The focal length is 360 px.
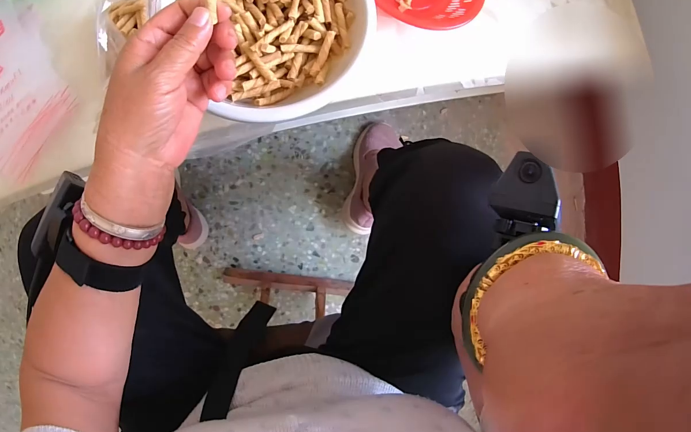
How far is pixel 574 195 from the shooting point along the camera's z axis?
101.5 centimetres

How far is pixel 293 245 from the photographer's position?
0.804m

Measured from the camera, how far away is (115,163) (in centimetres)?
17.2

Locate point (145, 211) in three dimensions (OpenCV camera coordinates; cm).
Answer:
(-12.5, -0.1, 19.9)

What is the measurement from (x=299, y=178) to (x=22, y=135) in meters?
0.579

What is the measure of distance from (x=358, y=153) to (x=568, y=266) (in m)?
0.707

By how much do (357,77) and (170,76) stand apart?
0.224 meters

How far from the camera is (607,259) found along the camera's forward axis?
947mm

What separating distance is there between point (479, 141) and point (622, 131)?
48.6 centimetres

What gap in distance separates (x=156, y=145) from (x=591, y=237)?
1.308 metres

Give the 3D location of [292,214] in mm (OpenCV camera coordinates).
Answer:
(-118, -2, 797)

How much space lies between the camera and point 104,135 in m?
0.167

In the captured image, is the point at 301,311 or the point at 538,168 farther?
the point at 301,311

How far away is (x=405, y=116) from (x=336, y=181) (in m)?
0.231

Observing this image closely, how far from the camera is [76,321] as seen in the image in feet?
0.612

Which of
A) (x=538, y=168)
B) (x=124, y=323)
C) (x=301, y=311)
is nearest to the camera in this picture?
(x=538, y=168)

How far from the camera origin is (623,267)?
34.52 inches

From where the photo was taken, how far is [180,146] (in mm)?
208

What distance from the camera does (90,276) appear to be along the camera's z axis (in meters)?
0.183

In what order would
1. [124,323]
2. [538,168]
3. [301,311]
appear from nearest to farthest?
[538,168] < [124,323] < [301,311]

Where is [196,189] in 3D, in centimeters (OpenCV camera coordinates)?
(-32.8, -5.7, 73.9)
